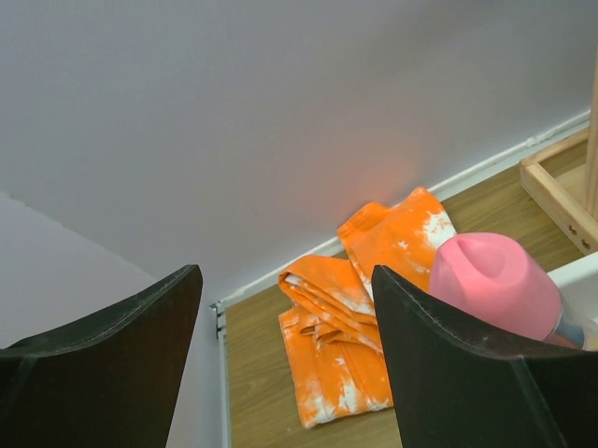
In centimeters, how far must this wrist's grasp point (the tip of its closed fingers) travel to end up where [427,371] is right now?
7.2

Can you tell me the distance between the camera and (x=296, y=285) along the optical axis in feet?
1.668

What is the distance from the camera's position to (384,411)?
0.438 meters

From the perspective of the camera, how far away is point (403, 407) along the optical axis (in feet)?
0.360

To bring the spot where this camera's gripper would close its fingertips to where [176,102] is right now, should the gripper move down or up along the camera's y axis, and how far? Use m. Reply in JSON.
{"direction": "up", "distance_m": 0.167}

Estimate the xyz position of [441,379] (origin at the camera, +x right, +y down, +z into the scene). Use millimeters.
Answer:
(31, 34, 81)

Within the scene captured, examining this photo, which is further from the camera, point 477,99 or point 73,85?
point 477,99

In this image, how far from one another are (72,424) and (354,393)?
1.380ft

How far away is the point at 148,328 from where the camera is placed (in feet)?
0.323

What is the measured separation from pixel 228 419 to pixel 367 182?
416mm

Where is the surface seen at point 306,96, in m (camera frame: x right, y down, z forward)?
(0.007, -0.163, 0.450)

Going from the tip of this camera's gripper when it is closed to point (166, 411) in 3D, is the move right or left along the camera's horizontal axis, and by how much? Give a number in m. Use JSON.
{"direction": "left", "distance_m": 0.036}

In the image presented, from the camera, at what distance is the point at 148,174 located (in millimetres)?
487

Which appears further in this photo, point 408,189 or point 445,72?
point 408,189

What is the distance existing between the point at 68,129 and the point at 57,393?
1.494ft

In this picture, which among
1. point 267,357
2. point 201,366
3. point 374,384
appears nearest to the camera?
point 374,384

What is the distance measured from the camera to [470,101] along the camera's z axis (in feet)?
1.610

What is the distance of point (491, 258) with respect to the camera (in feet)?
0.458

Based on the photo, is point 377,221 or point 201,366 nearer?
point 377,221

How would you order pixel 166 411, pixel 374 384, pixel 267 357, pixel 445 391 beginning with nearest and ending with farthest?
pixel 445 391, pixel 166 411, pixel 374 384, pixel 267 357

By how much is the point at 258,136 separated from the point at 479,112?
309mm

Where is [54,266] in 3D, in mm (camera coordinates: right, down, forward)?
(-318, 49, 466)

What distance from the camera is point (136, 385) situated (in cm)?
9.2

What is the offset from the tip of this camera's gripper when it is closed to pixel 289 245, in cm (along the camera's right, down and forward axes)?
(-1.5, 1.0, 48.4)

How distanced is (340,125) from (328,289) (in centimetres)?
21.8

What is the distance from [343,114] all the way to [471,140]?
20.8 centimetres

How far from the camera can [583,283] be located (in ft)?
0.598
